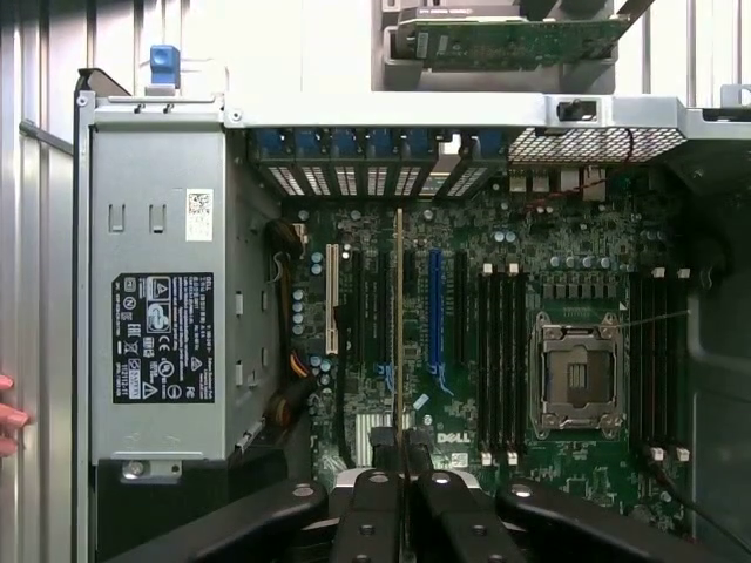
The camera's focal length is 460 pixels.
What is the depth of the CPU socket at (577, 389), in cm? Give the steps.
Actual size ≈ 8.3 cm
Edge pixels: (577, 325), (577, 428)
Size in pixels = 428 − 325 = 103 px
Distance from the camera = focal length × actual size ÷ size in pixels = 460 × 8.3 ÷ 103 = 37.1 cm
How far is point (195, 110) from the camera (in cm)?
22.3
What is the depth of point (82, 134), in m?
0.222
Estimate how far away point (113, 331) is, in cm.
22.4
